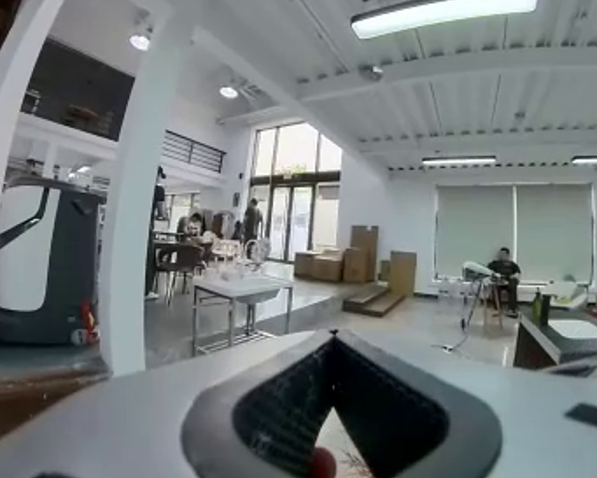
[INFO] more distant of the spot at pixel x=137, y=340 / the spot at pixel x=408, y=126: The spot at pixel x=408, y=126
[INFO] depth reading for the spot at pixel x=335, y=77: 2.37 metres
[INFO] distance from camera to the spot at pixel x=457, y=28: 1.43 metres
[INFO] depth reading for the spot at pixel x=200, y=20: 1.50 metres
[INFO] est. distance the spot at pixel x=200, y=20 to the spot at pixel x=533, y=337: 2.99 metres
[INFO] the spot at pixel x=337, y=56 distance from viewpoint: 2.09 metres
